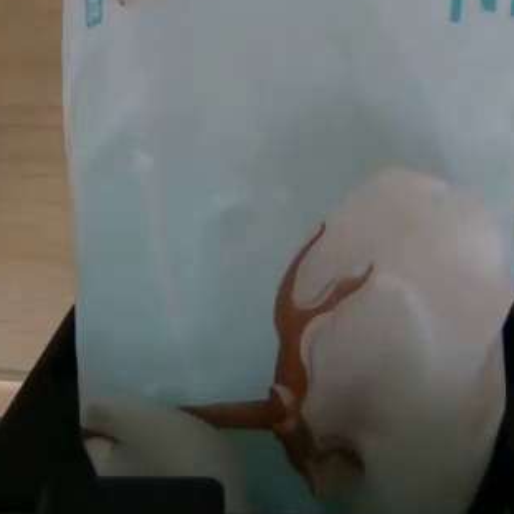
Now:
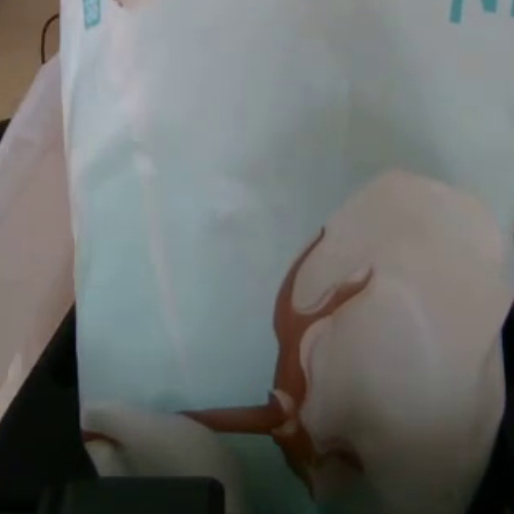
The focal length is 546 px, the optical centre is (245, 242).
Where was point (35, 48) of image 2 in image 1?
out of view
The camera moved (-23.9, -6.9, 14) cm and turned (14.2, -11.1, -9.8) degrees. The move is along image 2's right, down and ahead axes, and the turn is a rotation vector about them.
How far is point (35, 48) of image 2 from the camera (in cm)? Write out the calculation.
Match in image 1: out of view, so can't triangulate
Depth ≈ 44.0 cm
